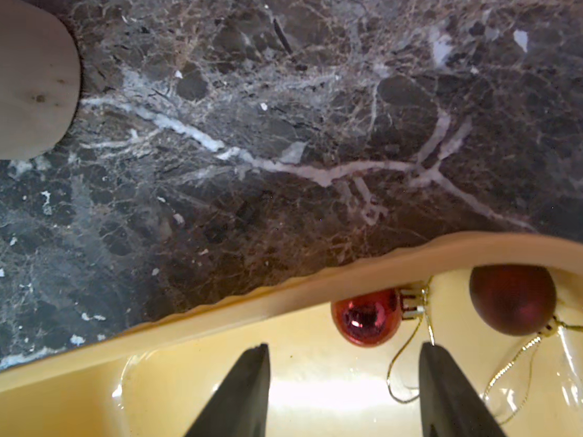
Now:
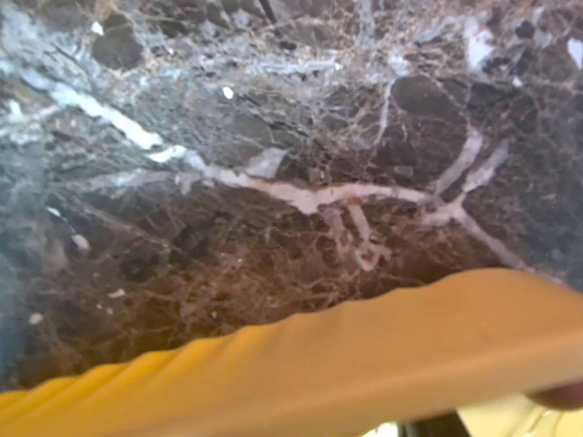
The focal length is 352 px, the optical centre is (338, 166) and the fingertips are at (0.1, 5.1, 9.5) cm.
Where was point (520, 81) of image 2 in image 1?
[476, 69]
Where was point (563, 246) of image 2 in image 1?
[525, 195]
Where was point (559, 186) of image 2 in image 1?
[517, 148]
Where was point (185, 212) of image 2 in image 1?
[242, 192]
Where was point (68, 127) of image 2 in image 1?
[166, 142]
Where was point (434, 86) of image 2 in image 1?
[409, 82]
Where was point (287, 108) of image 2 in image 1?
[304, 112]
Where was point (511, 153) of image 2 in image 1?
[474, 126]
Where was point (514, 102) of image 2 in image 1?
[473, 86]
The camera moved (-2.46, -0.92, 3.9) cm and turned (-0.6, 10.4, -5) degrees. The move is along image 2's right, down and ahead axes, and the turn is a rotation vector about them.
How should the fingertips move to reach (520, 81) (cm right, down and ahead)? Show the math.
Same point in image 1: (476, 69)
Lens distortion: small
Corrected for the turn = (476, 69) rotated by (0.6, -10.4, 5) degrees = (414, 79)
Parallax in x = 414 − 520 = -106 px
Pixels from centre = 414 − 338 = 76 px
Depth = (focal length × move right − pixels from centre × move ahead) ÷ parallax = (352 × (-2.46) − 76 × 3.9) ÷ (-106) = (-865.92 − 296.4) ÷ (-106) = -1162.32 ÷ (-106) = 11.0 cm
Right of the camera = (x − centre x) × depth ÷ focal length = (520 − 338) × 11.0 ÷ 352 = 5.7 cm
Down from the camera = (y − centre y) × depth ÷ focal length = (81 − 166) × 11.0 ÷ 352 = -2.7 cm
Offset = (right, down, depth) − fingertips = (5.7, -2.7, 11.0) − (0.1, 5.1, 9.5) = (5.6, -7.8, 1.5) cm
Is that point where the fingertips would close? no
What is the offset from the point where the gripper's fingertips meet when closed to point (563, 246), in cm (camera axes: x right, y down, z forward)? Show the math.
Same point in image 1: (525, 195)
Lens distortion: small
Corrected for the turn = (525, 195) rotated by (0.6, -10.4, 5) degrees = (447, 202)
Parallax in x = 447 − 563 = -116 px
Pixels from centre = 447 − 338 = 109 px
Depth = (focal length × move right − pixels from centre × move ahead) ÷ parallax = (352 × (-2.46) − 109 × 3.9) ÷ (-116) = (-865.92 − 425.1) ÷ (-116) = -1291.02 ÷ (-116) = 11.1 cm
Right of the camera ≈ 7.1 cm
Down from the camera ≈ 2.3 cm
Offset = (right, down, depth) − fingertips = (7.1, 2.3, 11.1) − (0.1, 5.1, 9.5) = (7.0, -2.8, 1.6) cm
Is that point where the fingertips would close? no
